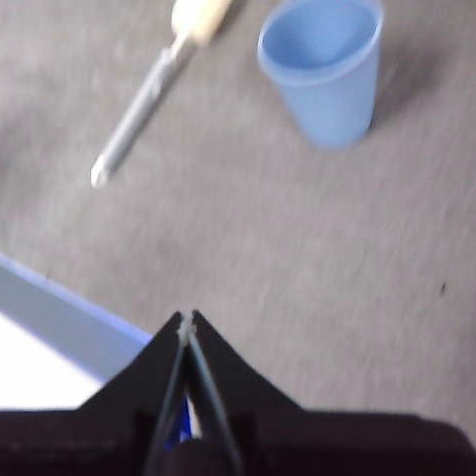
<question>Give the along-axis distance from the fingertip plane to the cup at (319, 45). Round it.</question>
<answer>approximately 10 in</answer>
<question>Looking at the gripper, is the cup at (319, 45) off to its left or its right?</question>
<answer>right</answer>
